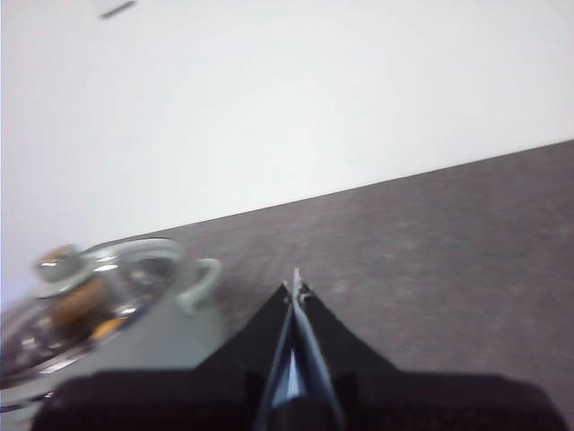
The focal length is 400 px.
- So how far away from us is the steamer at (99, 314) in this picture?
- 48.2 centimetres
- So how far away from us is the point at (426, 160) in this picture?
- 75.6 centimetres
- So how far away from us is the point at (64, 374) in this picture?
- 32.8 centimetres
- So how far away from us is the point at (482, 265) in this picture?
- 47.4 centimetres
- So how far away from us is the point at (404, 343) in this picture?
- 40.8 centimetres
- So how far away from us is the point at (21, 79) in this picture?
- 87.1 centimetres
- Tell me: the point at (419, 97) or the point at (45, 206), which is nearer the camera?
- the point at (419, 97)
